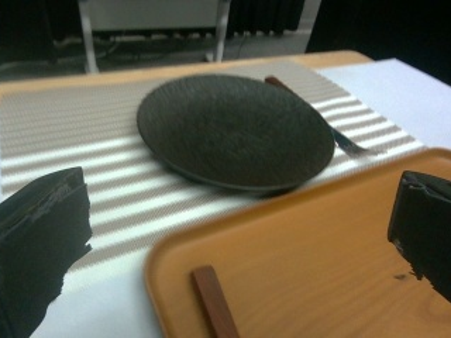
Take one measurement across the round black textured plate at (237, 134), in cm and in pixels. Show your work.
Actual size ≈ 20.1 cm
Opposite edges: (137, 116), (333, 148)
Apparent size = sqrt((333 - 137)^2 + (148 - 116)^2) = 199 px
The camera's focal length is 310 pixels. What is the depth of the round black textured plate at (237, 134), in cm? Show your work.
Distance from the camera = focal length * actual size / apparent size = 310 * 20.1 / 199 = 31.3 cm
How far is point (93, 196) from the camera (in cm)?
25.6
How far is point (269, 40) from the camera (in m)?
2.410
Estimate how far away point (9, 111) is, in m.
0.332
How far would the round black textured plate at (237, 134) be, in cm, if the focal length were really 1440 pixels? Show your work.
Distance from the camera = focal length * actual size / apparent size = 1440 * 20.1 / 199 = 145.4 cm
